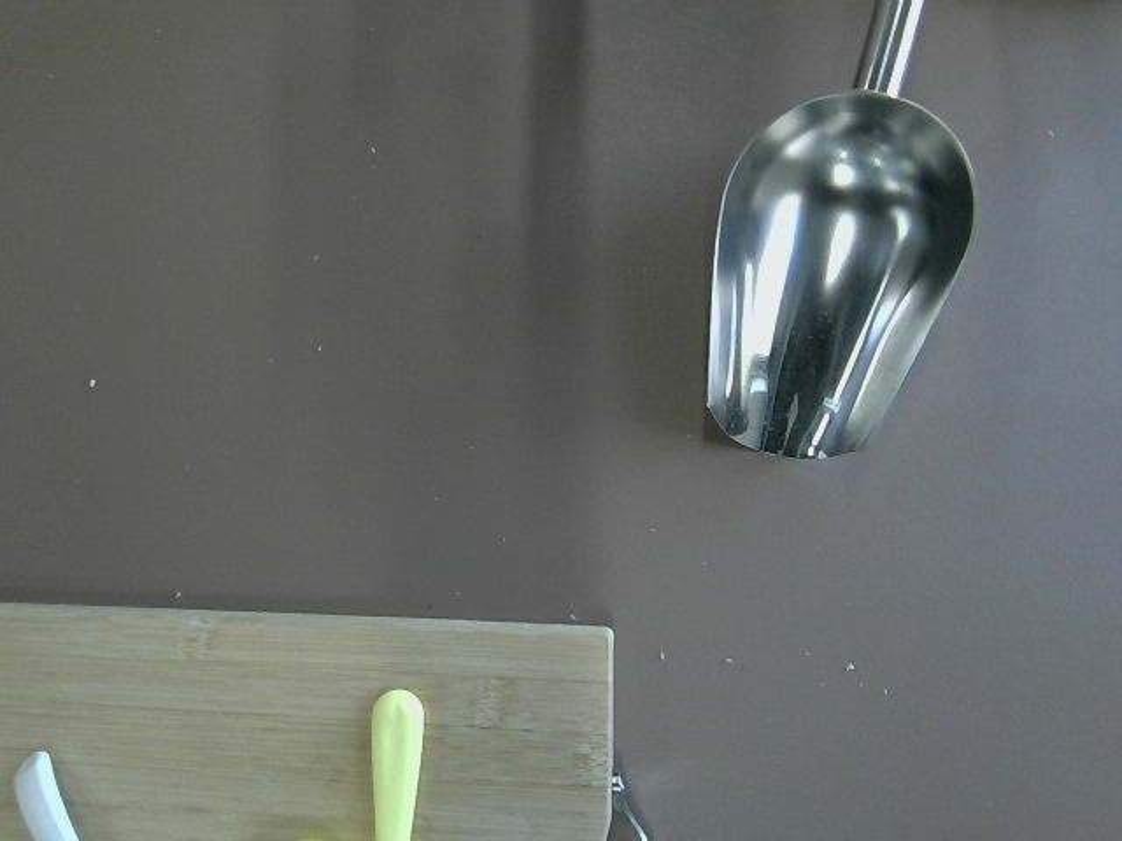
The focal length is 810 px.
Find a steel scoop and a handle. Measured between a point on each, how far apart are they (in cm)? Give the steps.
Steel scoop: pixel (847, 205), depth ≈ 32.5 cm
Handle: pixel (894, 27), depth ≈ 30.7 cm
Difference across the image ≈ 6.4 cm
Depth difference = 32.5 - 30.7 = 1.8 cm
Distance = √(difference across the image² + depth difference²) = √(6.4² + 1.8²) = 6.6 cm
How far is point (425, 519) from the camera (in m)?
0.369
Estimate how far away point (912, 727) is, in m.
0.344
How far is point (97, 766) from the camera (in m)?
0.364
